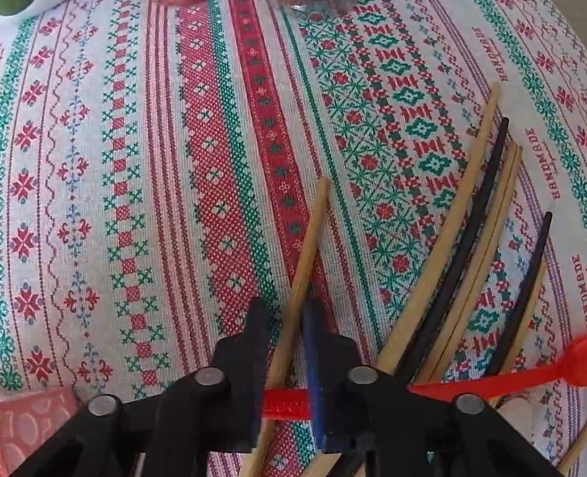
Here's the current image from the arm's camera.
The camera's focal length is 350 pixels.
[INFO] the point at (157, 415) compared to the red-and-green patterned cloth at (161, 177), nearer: the point at (157, 415)
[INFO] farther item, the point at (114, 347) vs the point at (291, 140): the point at (291, 140)
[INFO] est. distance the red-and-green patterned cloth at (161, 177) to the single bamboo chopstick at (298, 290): 7 cm
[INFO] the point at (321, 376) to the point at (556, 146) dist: 17 cm
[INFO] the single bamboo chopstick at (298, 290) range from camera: 13 cm
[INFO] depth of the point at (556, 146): 15 cm
